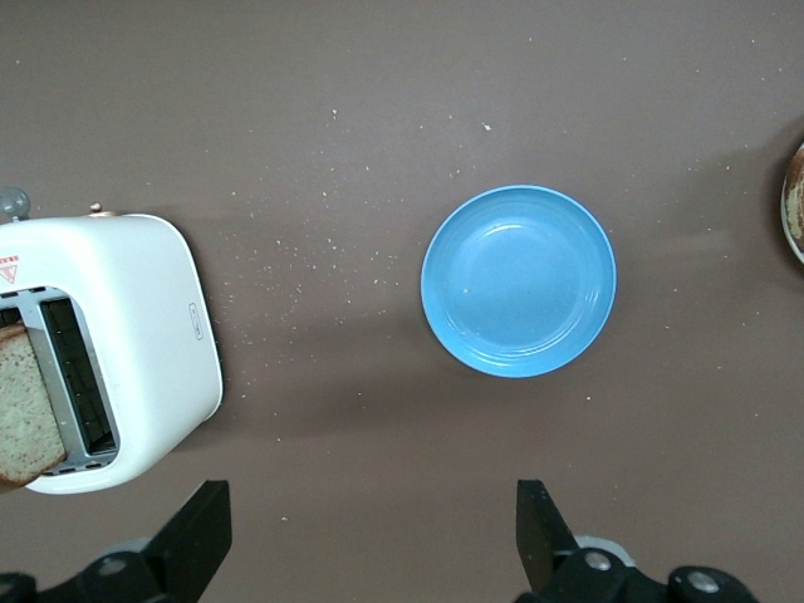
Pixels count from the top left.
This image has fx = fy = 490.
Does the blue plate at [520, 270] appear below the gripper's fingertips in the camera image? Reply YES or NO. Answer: NO.
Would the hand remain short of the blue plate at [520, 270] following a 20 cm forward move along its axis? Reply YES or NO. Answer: YES
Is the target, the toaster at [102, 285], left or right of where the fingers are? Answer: Left, I think.
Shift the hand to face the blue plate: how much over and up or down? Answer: Slide 13.0 cm to the right and 6.9 cm up.
